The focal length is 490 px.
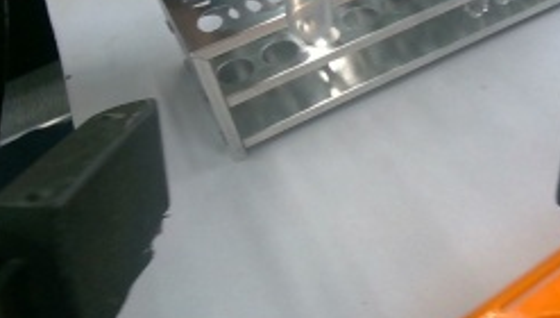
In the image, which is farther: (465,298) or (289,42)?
(289,42)

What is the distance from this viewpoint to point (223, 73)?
0.228 metres

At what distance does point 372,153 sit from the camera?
0.245 metres

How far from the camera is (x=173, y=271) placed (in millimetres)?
229

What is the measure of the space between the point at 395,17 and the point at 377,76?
3.4 centimetres

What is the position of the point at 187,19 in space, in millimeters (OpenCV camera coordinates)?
(-41, -63, 224)

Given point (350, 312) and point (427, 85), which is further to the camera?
point (427, 85)

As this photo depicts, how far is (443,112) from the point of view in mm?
251

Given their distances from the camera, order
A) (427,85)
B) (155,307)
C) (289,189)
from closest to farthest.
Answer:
(155,307) < (289,189) < (427,85)

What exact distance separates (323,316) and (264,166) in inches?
3.34

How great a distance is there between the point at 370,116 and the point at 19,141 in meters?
0.263

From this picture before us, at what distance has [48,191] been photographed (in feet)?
0.224

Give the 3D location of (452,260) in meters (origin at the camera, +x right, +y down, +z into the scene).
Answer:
(0.072, 0.042, 0.201)

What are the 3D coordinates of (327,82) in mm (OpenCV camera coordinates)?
(26, -40, 257)

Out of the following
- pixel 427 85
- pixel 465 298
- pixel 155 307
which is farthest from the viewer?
pixel 427 85

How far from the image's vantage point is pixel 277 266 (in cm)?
21.8

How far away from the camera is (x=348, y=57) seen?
25.5 cm

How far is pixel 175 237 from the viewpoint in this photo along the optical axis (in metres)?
0.240

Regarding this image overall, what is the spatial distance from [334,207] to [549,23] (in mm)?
178

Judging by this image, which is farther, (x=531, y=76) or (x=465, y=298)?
(x=531, y=76)

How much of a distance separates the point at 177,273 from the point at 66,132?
0.640ft

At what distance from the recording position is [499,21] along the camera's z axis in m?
0.268
